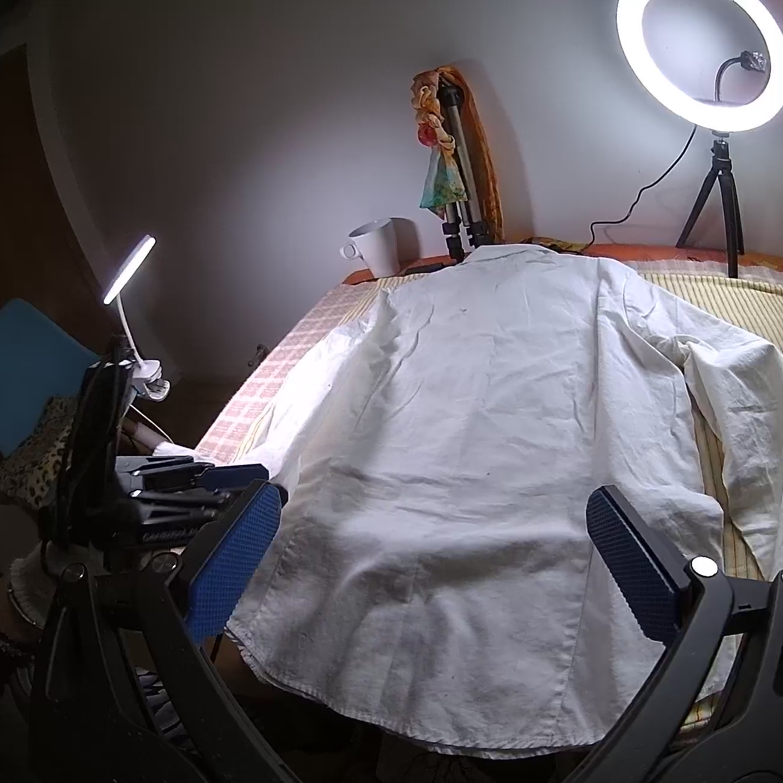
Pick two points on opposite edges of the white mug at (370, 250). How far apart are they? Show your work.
True span ≈ 10.1 cm
Edge pixels: (341, 255), (396, 246)
Apparent span = √((396 - 341)² + (255 - 246)²) = 56 px
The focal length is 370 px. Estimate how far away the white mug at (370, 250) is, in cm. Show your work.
Depth = focal length · true span / apparent span = 370 · 10.1 / 56 = 66.7 cm
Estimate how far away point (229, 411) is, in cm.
48.8
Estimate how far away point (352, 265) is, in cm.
77.5
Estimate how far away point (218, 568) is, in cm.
7.0
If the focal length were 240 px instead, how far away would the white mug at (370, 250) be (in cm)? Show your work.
Depth = focal length · true span / apparent span = 240 · 10.1 / 56 = 43.3 cm
